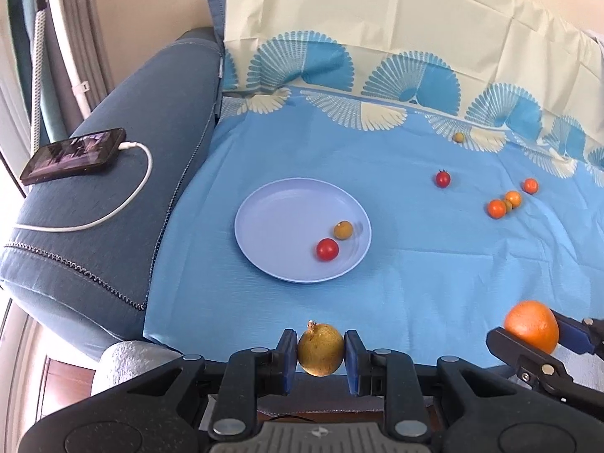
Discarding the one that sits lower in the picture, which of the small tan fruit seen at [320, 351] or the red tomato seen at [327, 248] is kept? the red tomato
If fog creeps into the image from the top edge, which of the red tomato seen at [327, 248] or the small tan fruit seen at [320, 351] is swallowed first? the red tomato
